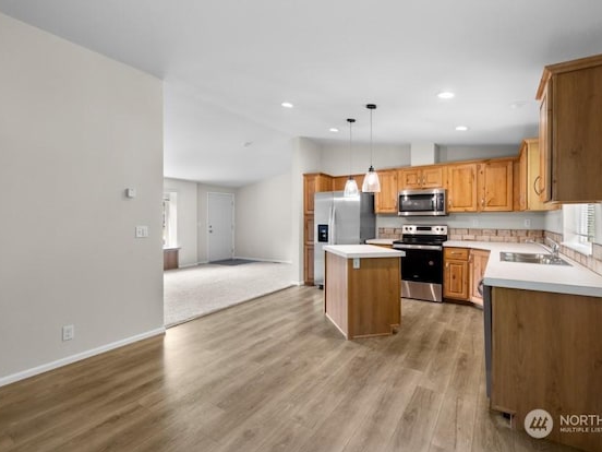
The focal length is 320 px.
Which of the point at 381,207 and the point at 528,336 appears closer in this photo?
the point at 528,336

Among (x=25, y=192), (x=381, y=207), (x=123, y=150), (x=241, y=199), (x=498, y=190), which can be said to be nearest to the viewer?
(x=25, y=192)

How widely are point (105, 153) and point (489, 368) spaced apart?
142 inches

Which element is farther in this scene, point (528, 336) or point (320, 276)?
point (320, 276)

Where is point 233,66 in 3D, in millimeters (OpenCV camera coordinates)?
(-621, -1495, 3023)

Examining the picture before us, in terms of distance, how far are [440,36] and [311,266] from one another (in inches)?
172

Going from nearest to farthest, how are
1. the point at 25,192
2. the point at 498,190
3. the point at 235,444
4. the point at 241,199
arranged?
the point at 235,444
the point at 25,192
the point at 498,190
the point at 241,199

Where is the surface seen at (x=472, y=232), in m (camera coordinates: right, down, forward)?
(2.79, 0.10, 5.06)

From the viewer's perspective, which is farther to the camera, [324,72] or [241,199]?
[241,199]

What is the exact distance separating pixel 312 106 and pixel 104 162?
2.37m

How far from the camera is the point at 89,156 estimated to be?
9.75 ft

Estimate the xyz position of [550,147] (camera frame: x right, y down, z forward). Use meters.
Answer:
(1.51, -0.47, 1.86)

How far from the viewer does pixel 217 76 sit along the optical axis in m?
3.29

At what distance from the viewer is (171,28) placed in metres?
2.48

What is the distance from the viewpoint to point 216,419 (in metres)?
2.01

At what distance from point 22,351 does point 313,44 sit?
129 inches

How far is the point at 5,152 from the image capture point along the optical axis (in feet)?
8.22

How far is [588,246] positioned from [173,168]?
24.1 ft

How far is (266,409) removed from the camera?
82.6 inches

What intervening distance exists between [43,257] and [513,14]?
3848 mm

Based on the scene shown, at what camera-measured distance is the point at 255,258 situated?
9772 mm

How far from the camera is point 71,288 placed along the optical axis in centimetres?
286

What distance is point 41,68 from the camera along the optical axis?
267 cm
